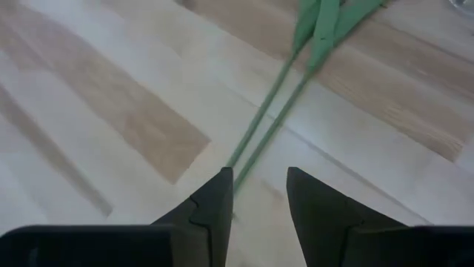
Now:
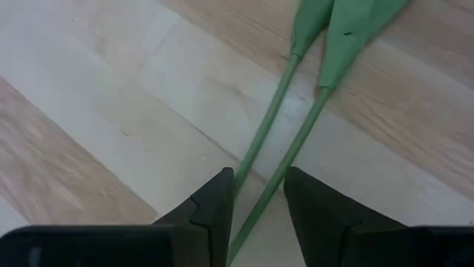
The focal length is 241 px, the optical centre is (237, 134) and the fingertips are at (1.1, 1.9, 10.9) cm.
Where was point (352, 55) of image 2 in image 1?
[326, 51]
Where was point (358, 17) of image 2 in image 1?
[328, 29]
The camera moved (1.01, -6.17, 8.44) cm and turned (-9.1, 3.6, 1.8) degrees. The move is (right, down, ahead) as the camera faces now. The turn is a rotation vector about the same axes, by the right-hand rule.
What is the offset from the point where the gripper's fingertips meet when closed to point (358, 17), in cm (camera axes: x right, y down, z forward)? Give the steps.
Match in image 1: (328, 29)
Lens distortion: small
Corrected for the turn = (328, 29) rotated by (9.1, -3.6, -1.8) degrees = (314, -20)
Parallax in x = 314 - 358 = -44 px
Pixels from centre = 314 - 237 = 77 px
Depth = (focal length * move right - pixels from centre * move ahead) / parallax = (241 * 1.01 - 77 * 8.44) / (-44) = (243.41 - 649.88) / (-44) = -406.47 / (-44) = 9.2 cm
Right of the camera = (x - centre x) * depth / focal length = (358 - 237) * 9.2 / 241 = 4.6 cm
Down from the camera = (y - centre y) * depth / focal length = (17 - 134) * 9.2 / 241 = -4.5 cm
From the fingertips = (right, down, depth) - fingertips = (4.6, -4.5, 9.2) - (1.1, 1.9, 10.9) = (3.5, -6.4, -1.7) cm
Is that point where the fingertips would close? no
